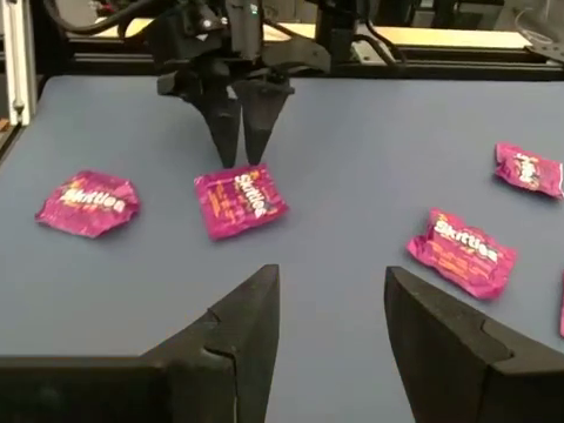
Prompt: Let me know the depth of the point at (31, 81).
Response: Approximately 431 millimetres.

Prompt: How far is the point at (227, 385) away from the point at (350, 116)?
Response: I get 434 millimetres.

Prompt: Has the point at (75, 236) got more than 700 millimetres of space between it and the camera? Write 1 for yes and 0 for no.
Response: 0

Prompt: How far away from the viewer does the point at (461, 304) sit?
Response: 78 millimetres, roughly.

Prompt: hey which is further back, the point at (227, 385) or the point at (373, 59)
Response: The point at (373, 59) is the more distant one.

Prompt: How much more depth does the point at (350, 116) have than the point at (530, 349)?
Response: Depth difference is 396 millimetres.

Prompt: How far apart are the point at (31, 81) and the point at (373, 59) in real space, point to point?
Response: My estimate is 421 millimetres.

